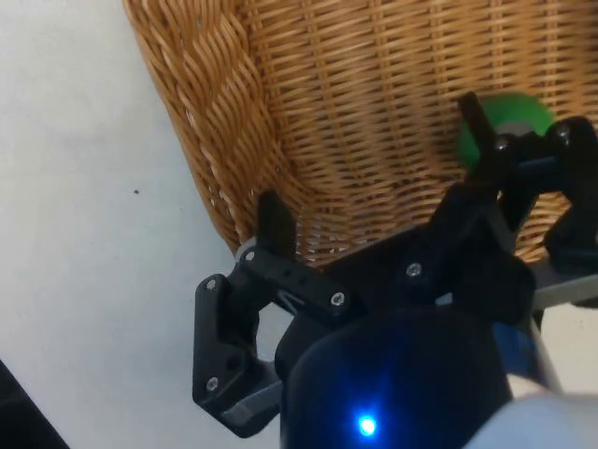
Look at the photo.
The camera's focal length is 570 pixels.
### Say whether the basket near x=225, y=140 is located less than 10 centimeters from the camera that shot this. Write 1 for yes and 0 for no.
0

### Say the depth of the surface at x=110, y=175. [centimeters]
around 33.3 centimeters

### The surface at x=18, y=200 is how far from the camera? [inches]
around 13.7 inches

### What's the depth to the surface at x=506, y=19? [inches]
around 10.0 inches

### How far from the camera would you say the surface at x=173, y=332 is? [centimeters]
around 40.3 centimeters

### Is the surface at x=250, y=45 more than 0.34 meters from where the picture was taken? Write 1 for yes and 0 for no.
0

